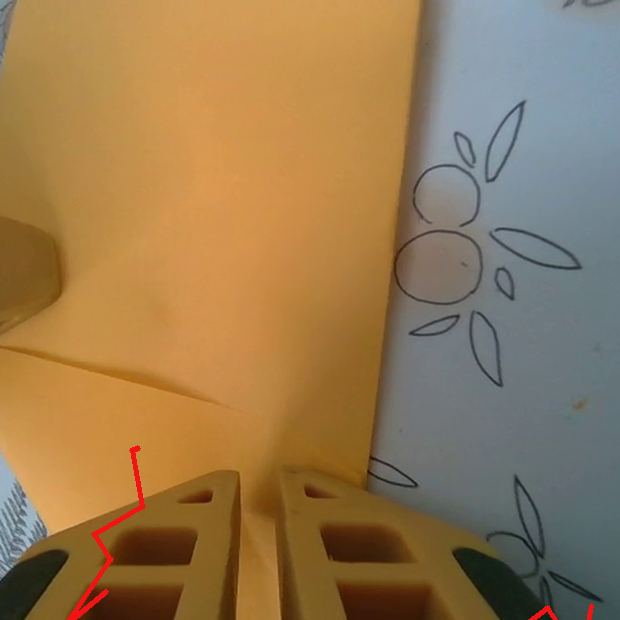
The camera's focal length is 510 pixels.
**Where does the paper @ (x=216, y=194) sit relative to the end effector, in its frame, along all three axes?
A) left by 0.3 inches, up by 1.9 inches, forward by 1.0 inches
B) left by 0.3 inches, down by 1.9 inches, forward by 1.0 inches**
A

